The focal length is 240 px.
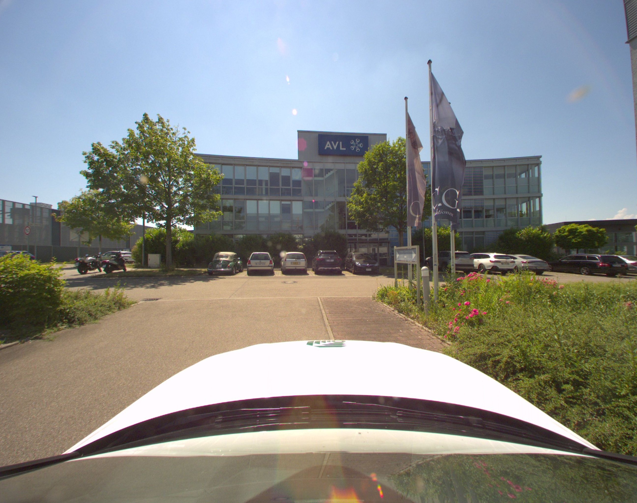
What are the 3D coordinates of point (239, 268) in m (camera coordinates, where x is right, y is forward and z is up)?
(-6.04, 17.29, -1.32)

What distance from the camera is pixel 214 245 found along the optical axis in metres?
20.3

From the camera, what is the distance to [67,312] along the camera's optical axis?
16.8 feet

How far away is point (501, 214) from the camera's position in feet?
89.3

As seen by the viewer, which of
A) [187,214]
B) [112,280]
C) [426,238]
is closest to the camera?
[112,280]

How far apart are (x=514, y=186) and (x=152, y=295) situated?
3385cm

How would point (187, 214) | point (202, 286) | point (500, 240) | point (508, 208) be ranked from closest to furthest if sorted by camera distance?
point (202, 286) < point (187, 214) < point (500, 240) < point (508, 208)

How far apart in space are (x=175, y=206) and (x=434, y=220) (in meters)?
18.6

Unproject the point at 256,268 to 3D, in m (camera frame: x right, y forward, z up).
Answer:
(-4.16, 14.97, -1.15)

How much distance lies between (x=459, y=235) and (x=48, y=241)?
63.7m

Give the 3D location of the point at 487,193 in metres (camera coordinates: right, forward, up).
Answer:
(18.58, 26.89, 6.30)

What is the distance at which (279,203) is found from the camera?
25.7 meters

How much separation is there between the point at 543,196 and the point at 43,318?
37.4 m

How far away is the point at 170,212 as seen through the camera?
14.2 m

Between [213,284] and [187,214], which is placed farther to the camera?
[187,214]

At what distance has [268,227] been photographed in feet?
83.2

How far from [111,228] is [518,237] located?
37.2 metres

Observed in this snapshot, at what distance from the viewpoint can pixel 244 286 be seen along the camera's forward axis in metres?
10.8

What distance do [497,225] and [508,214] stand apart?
1668 millimetres

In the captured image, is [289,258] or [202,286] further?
[289,258]

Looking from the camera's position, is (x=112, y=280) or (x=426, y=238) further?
(x=426, y=238)

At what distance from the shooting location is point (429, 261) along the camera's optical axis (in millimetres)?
19593

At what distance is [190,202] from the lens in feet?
55.6
